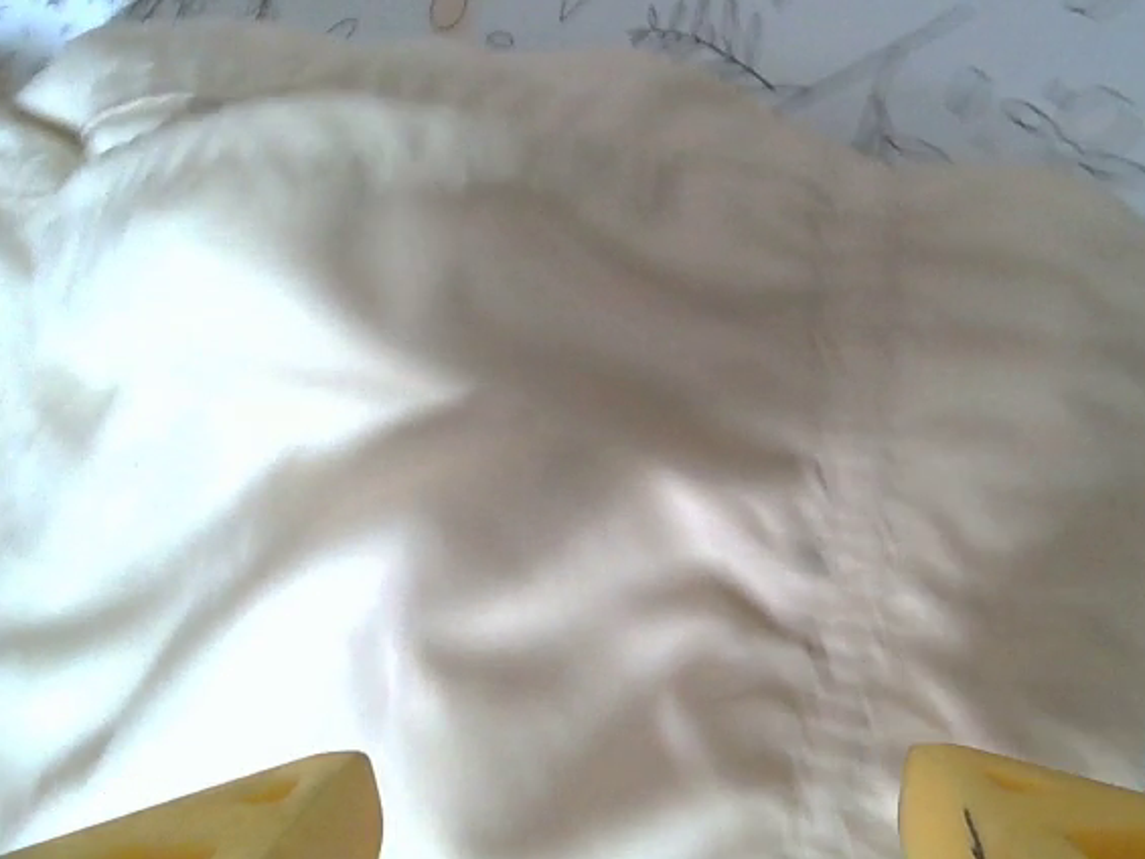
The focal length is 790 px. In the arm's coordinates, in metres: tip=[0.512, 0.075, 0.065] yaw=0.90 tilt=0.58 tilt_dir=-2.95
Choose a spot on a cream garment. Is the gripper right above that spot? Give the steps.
Cream garment: pixel (608, 454)
Where the gripper would land: (738, 694)
Gap right in the picture ≈ -0.023 m
Gap up in the picture ≈ 0.038 m
Picture right, in the arm's axes = (cos(yaw), sin(yaw)) = (cos(0.90), sin(0.90)) = (0.622, 0.783)
Picture up, in the arm's axes = (-sin(yaw), cos(yaw)) = (-0.783, 0.622)
Move = gap right × picture right + gap up × picture up = -0.023 × (0.622, 0.783) + 0.038 × (-0.783, 0.622) = (-0.044, 0.006) m
Target = tip + move = (0.512, 0.075) + (-0.044, 0.006) = (0.468, 0.081) m
Length of the move = √((-0.044)² + 0.006²) = 0.044 m
Lined up (within 0.02 m)? 0.044 ≥ 0.02, so no
